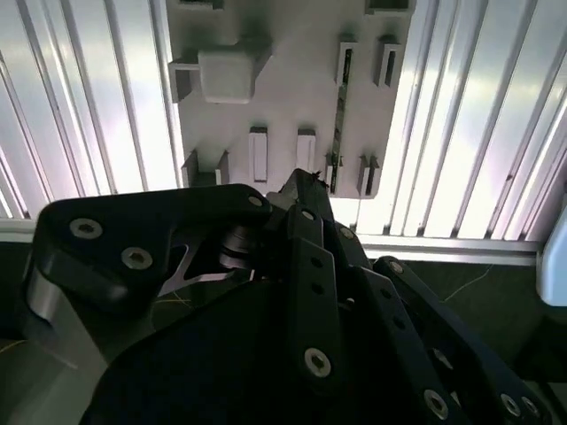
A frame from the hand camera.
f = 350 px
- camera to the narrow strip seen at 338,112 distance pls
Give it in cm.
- 33.2 centimetres.
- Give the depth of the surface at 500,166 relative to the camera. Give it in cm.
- The surface at 500,166 sits about 36.4 centimetres away.
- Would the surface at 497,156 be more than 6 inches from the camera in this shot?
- yep
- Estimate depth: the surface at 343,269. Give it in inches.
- Close to 4.2 inches.
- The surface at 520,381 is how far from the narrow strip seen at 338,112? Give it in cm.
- Around 28.0 centimetres, point to point.
